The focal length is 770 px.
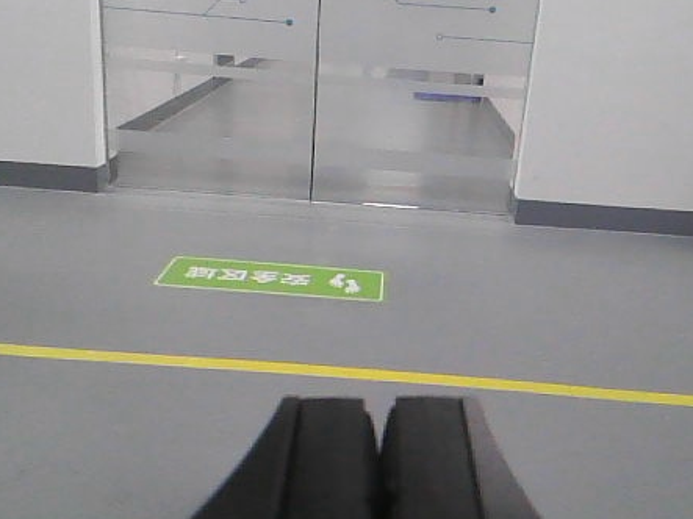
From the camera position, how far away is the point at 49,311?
2307mm

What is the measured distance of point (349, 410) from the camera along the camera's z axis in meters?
0.138

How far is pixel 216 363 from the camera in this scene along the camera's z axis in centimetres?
206.1

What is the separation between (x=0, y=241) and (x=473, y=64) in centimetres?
199.5

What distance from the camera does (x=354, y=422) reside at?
0.425 feet

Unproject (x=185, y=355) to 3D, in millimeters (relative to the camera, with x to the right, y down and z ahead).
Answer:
(-435, 260, 2099)

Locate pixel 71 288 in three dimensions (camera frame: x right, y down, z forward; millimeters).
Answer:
(-876, 91, 2475)

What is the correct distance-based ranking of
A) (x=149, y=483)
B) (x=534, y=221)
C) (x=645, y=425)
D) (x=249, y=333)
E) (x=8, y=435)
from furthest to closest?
(x=534, y=221) → (x=249, y=333) → (x=645, y=425) → (x=8, y=435) → (x=149, y=483)

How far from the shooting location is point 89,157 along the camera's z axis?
3405mm

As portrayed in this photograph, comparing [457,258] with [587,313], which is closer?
[587,313]

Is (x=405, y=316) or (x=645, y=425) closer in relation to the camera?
(x=645, y=425)

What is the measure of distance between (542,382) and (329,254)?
3.541 ft

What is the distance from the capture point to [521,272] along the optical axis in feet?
9.204

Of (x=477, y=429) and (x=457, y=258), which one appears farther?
(x=457, y=258)

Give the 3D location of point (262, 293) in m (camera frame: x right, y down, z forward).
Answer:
(-0.274, 0.110, 2.512)

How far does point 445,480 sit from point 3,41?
11.836ft

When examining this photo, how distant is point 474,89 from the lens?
3254 mm

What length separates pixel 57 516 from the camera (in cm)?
148.4

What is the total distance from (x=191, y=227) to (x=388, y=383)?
137.3cm

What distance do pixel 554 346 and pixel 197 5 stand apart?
2076 mm

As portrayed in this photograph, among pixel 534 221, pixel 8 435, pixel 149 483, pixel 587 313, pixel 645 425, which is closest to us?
pixel 149 483

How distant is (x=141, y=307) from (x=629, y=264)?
6.008 ft

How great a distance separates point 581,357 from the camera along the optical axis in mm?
2207
